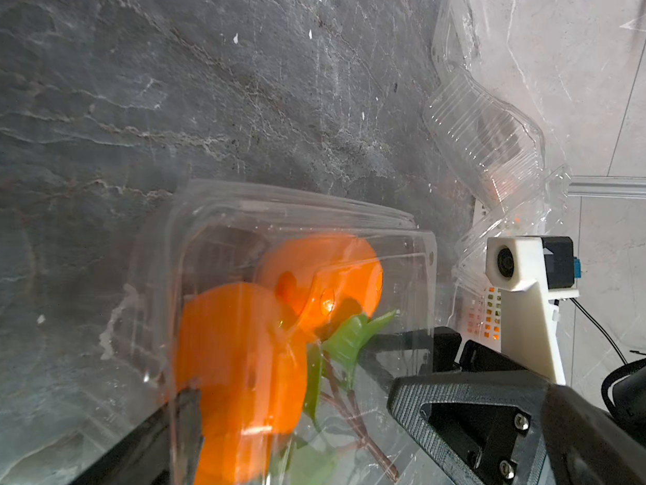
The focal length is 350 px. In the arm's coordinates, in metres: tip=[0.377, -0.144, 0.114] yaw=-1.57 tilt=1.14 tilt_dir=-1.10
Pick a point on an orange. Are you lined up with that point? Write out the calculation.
Orange: at (240, 355)
Spot straight below the gripper: (268, 380)
Offset right in the image ≈ -0.006 m
Offset up in the image ≈ 0.009 m
Image right, in the arm's axes = (cos(yaw), sin(yaw)) = (cos(-1.57), sin(-1.57)) = (0.001, -1.000)
Image up, in the arm's axes = (-sin(yaw), cos(yaw)) = (1.000, 0.001)
Move = offset right × image right + offset up × image up = -0.006 × (0.001, -1.000) + 0.009 × (1.000, 0.001) = (0.009, 0.006) m
New position = tip + move = (0.377, -0.144) + (0.009, 0.006) = (0.386, -0.138) m
Distance to move = √(0.009² + 0.006²) = 0.011 m
Lined up (within 0.02 m)? 0.011 < 0.02, so yes
